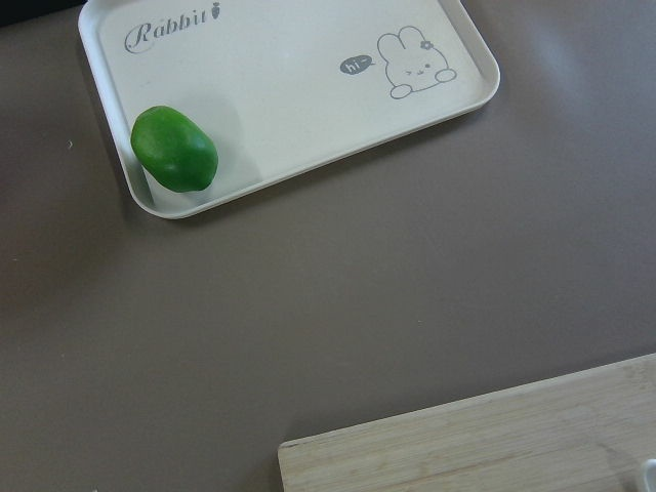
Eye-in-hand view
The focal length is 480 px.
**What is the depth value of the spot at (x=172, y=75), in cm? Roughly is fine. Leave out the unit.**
40

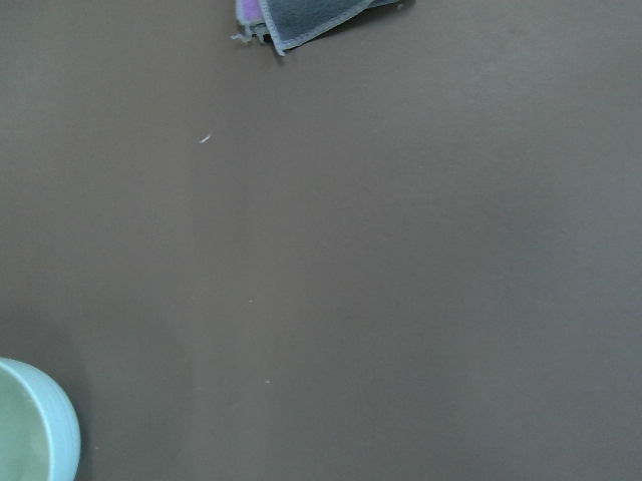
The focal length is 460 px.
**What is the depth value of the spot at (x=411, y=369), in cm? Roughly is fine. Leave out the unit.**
29

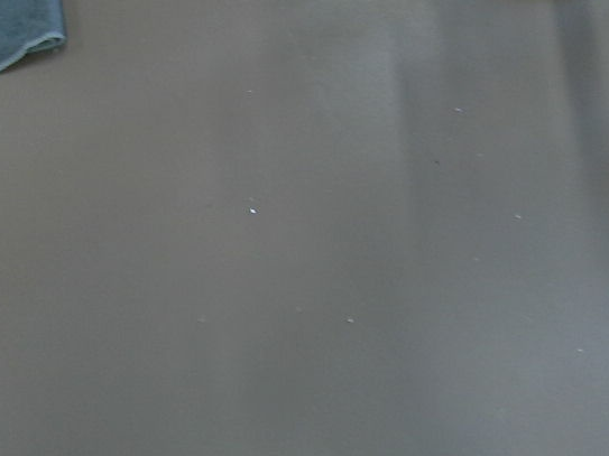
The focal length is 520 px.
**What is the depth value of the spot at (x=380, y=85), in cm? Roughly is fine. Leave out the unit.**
41

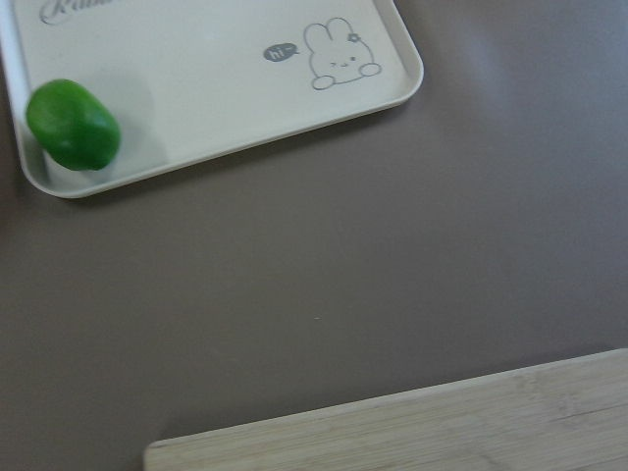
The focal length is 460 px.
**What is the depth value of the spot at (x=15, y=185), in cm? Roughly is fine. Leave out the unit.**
32

